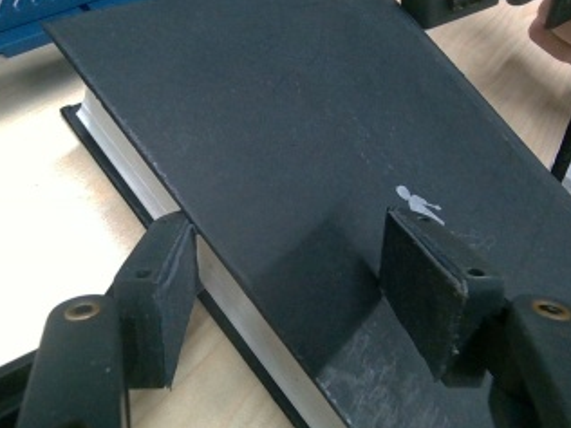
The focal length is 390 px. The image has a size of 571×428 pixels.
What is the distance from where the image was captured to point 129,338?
0.205ft

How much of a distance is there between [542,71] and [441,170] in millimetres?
226

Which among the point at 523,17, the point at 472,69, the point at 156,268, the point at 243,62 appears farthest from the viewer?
the point at 523,17

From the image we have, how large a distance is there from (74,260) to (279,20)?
0.103 meters

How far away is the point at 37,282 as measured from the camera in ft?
0.354

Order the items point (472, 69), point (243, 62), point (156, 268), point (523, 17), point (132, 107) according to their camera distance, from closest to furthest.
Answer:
point (156, 268), point (132, 107), point (243, 62), point (472, 69), point (523, 17)

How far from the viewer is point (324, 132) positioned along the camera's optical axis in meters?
0.111

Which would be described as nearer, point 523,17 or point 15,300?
point 15,300

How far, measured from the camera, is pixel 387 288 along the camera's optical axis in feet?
0.302

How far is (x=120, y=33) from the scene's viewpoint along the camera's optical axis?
0.095 meters

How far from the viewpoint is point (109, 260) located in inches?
4.68

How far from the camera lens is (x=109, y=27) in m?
0.094

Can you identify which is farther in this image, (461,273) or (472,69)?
(472,69)

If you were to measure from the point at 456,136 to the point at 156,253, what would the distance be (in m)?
0.123

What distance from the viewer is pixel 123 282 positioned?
6.3cm

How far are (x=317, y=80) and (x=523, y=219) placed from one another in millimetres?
84

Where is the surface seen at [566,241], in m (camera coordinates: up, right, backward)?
(-0.009, 0.095, -0.142)

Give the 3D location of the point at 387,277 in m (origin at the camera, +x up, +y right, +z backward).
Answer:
(-0.014, 0.023, -0.092)

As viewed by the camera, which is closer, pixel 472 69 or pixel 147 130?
pixel 147 130

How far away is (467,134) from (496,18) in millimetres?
202

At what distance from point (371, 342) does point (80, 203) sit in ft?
0.319

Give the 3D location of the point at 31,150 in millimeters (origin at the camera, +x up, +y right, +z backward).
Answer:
(21, -84, -121)

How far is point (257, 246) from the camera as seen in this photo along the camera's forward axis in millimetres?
86
